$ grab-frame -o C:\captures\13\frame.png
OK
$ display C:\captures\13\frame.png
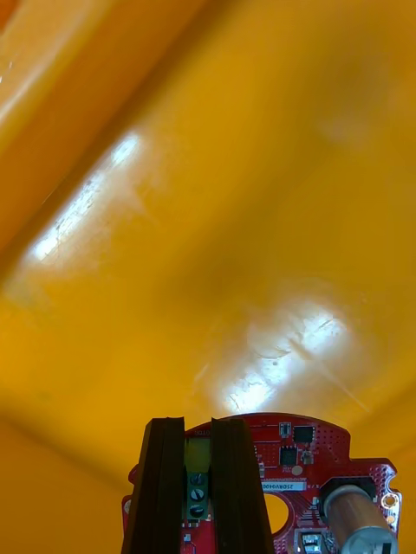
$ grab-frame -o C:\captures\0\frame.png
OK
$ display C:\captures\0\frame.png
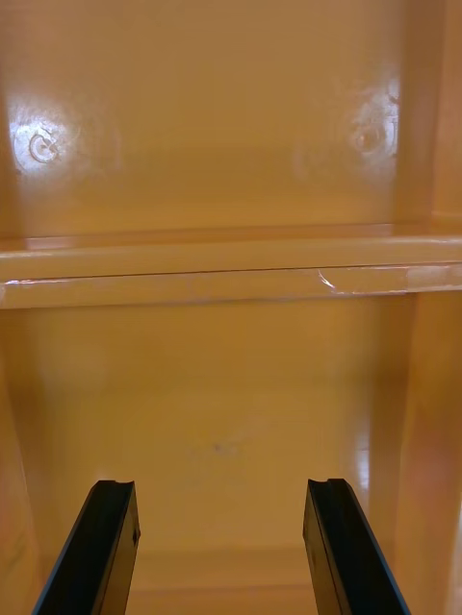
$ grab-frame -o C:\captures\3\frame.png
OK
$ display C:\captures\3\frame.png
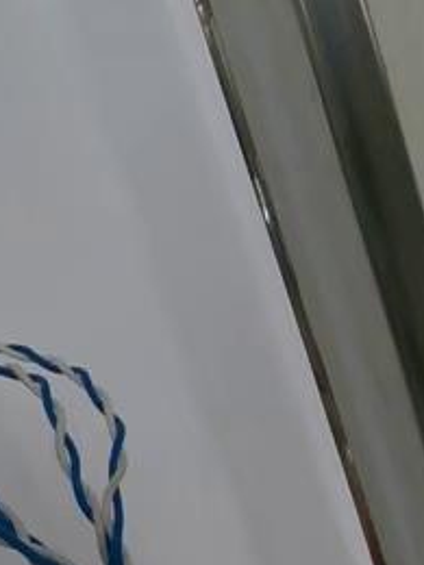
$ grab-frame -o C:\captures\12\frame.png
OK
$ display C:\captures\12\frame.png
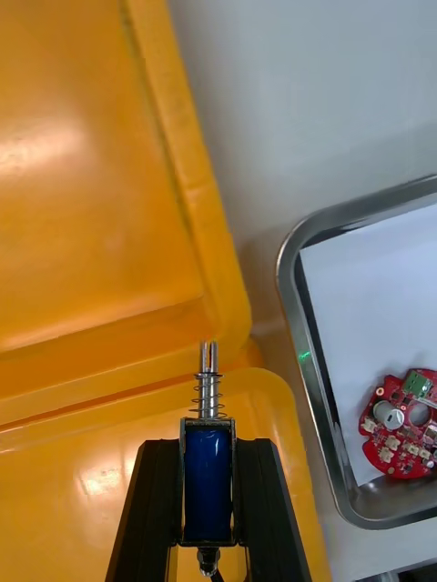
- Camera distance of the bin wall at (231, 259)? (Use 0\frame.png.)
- about 19.8 cm
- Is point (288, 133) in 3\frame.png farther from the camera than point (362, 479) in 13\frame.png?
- yes
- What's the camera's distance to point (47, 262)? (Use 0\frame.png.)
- about 19.7 cm
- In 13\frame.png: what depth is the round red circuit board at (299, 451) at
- about 11.9 cm
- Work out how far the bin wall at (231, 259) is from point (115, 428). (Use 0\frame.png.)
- about 17.3 cm
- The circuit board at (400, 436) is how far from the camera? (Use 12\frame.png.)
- about 27.6 cm
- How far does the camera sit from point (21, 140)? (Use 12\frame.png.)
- about 21.9 cm
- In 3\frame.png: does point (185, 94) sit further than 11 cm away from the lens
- yes
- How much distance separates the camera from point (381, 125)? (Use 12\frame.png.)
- about 23.2 cm
